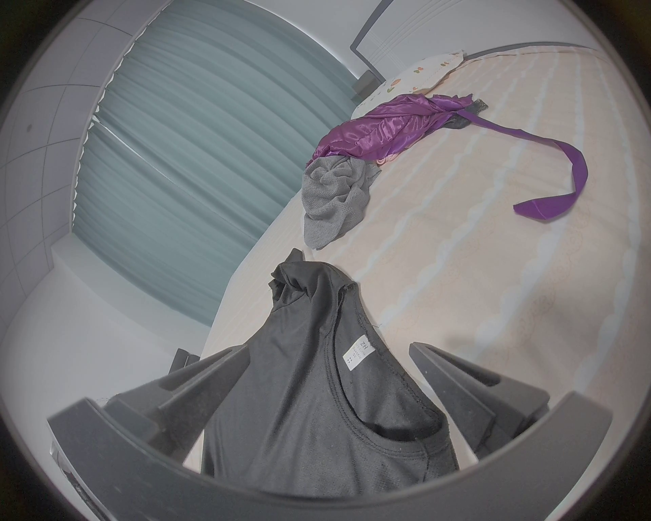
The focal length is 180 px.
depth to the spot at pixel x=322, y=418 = 14.0 cm
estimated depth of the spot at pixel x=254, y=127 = 113.8 cm
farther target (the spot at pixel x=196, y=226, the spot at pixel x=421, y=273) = the spot at pixel x=196, y=226
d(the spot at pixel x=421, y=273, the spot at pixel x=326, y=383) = 15.3 cm
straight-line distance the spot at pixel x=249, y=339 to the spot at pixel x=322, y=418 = 30.2 cm
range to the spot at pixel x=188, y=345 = 180.7 cm
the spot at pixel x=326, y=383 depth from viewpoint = 16.7 cm
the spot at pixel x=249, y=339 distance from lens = 38.0 cm
